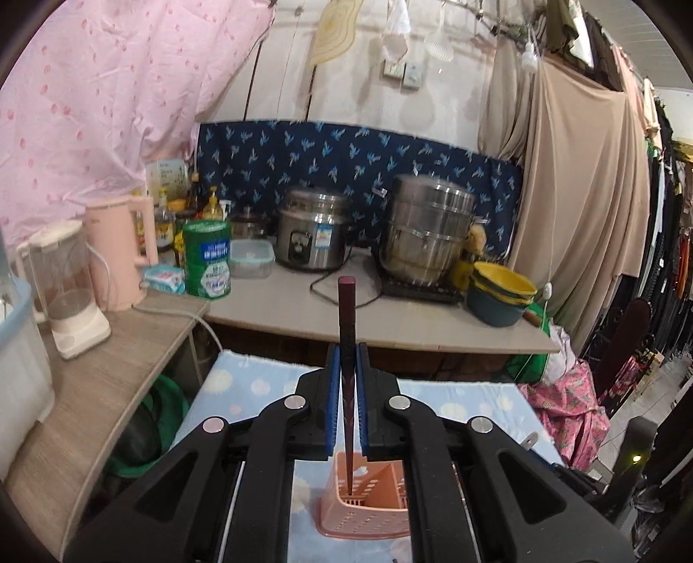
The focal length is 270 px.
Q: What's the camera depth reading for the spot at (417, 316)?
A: About 72.8 cm.
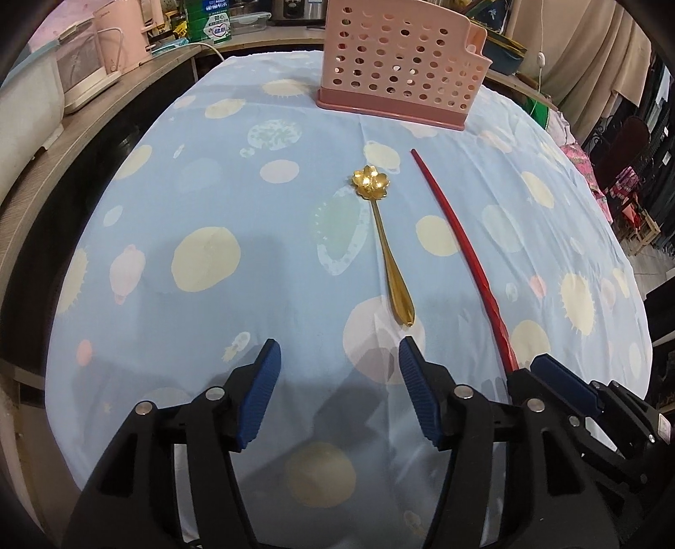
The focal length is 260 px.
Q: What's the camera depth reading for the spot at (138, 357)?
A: About 11.2 cm.
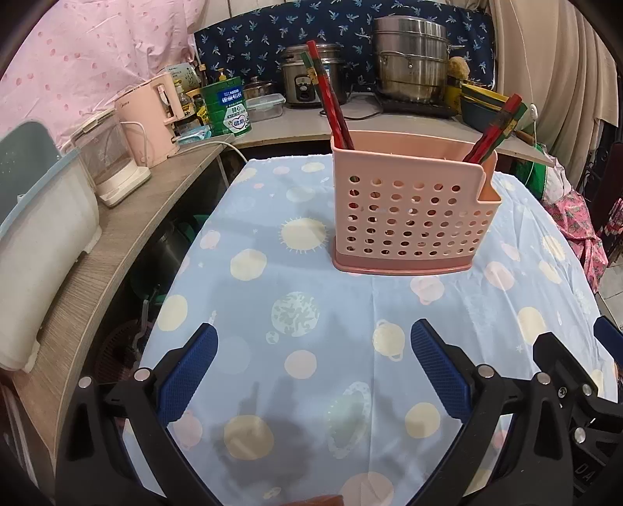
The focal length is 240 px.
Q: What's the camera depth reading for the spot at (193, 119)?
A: About 71.2 cm.
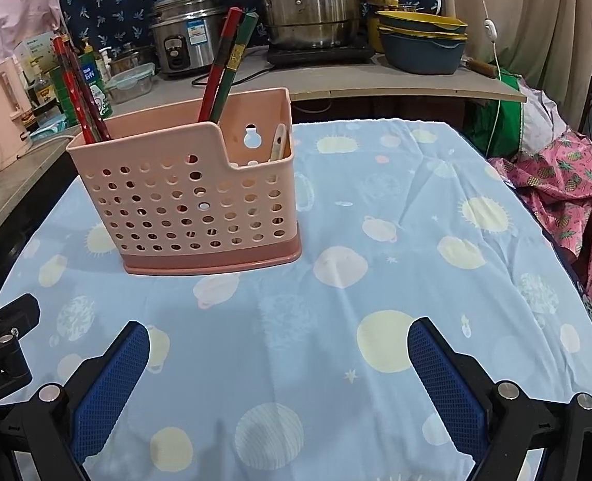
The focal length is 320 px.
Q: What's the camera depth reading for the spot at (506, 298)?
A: About 24.1 cm.
